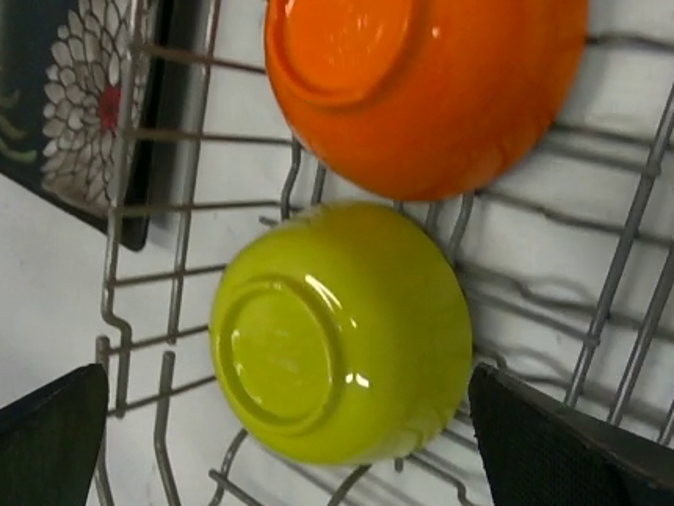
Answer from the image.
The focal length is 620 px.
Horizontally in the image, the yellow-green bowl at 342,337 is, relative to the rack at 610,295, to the left.
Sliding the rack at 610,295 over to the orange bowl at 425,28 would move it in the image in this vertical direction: up.
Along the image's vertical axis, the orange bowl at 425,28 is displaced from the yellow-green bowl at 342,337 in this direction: up.
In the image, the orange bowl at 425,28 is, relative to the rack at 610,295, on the left.
